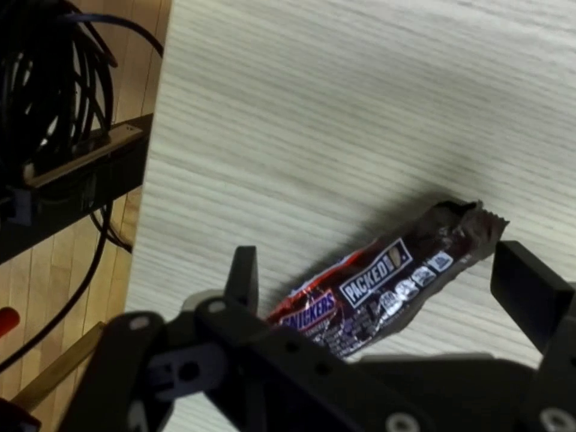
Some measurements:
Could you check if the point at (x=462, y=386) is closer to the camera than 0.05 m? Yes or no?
No.
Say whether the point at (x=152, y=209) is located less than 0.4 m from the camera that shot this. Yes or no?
Yes.
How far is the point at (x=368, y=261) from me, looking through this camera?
0.181 m.
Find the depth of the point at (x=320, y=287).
0.197 m.
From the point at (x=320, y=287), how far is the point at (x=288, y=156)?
0.060 m.
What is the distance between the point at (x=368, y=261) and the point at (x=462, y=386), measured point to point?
0.096 m.
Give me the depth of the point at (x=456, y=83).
0.167 m.
